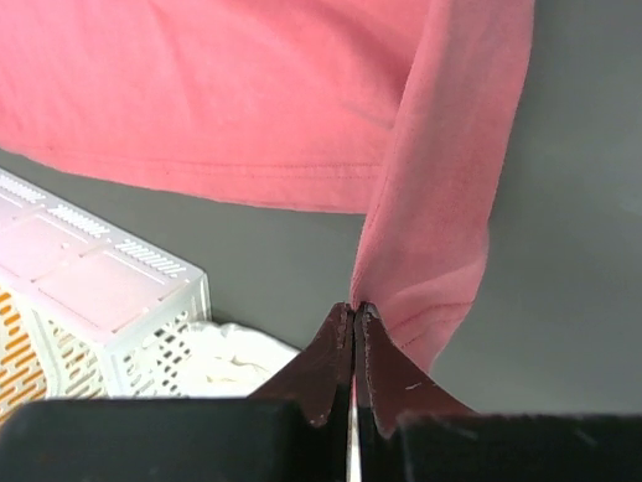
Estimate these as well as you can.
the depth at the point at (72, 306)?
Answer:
I'd estimate 12.3 in.
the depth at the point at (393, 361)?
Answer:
I'd estimate 3.8 in.
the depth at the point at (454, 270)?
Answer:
I'd estimate 7.3 in.
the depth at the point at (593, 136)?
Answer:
I'd estimate 6.8 in.
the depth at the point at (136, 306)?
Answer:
I'd estimate 12.5 in.
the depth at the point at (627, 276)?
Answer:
I'd estimate 7.4 in.
